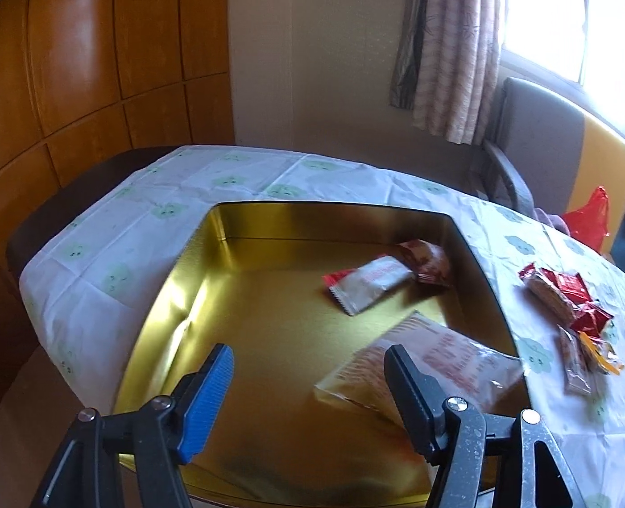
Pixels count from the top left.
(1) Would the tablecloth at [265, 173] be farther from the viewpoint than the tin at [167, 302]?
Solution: Yes
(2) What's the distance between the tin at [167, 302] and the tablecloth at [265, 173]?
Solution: Around 13 inches
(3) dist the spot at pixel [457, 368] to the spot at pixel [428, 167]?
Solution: Around 53 inches
